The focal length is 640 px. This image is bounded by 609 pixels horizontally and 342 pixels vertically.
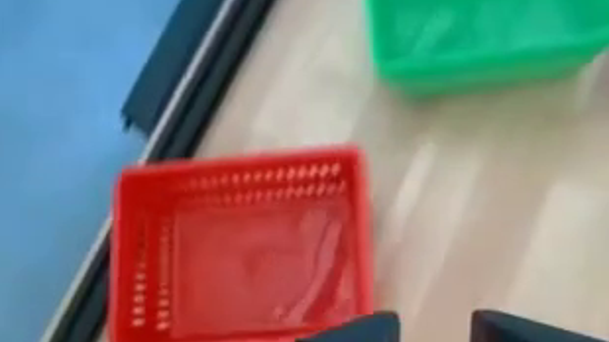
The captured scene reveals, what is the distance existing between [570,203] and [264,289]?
21.2 cm

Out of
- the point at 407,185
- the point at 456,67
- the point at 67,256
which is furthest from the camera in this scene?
the point at 67,256

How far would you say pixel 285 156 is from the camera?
1.318 ft

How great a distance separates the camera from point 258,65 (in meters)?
0.49

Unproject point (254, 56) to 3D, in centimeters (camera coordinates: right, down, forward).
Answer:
(-3.6, -8.5, 49.6)

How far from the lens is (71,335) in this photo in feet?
1.44

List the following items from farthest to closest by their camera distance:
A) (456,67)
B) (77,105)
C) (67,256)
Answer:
(77,105), (67,256), (456,67)

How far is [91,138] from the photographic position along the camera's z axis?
5.098 feet

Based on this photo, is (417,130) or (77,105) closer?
(417,130)

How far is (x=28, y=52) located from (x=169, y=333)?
1446mm

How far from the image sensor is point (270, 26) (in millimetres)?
502

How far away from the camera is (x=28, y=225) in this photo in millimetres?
1495

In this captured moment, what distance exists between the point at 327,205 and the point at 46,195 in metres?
1.24

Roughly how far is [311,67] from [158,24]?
1250 mm

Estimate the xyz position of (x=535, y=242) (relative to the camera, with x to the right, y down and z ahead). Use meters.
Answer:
(0.152, 0.047, 0.402)

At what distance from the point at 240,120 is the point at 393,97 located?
113mm

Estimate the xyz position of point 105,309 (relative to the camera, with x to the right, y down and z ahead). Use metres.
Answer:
(-0.134, 0.095, 0.442)

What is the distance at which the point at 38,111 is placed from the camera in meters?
1.61

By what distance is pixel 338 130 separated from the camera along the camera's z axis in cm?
46.1

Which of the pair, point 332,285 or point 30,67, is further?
point 30,67

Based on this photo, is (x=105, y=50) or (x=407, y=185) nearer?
(x=407, y=185)

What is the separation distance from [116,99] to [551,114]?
131.1cm

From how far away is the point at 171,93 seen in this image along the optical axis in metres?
0.50
